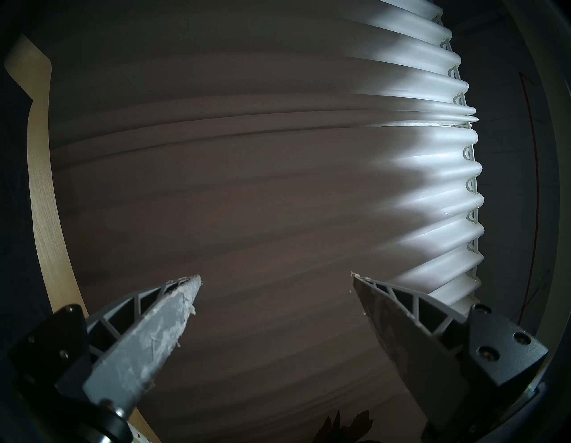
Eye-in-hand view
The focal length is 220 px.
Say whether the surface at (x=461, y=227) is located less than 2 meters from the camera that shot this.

Yes.

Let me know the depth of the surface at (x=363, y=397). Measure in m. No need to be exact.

1.21 meters.

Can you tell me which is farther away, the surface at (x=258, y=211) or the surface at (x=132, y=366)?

The surface at (x=258, y=211).

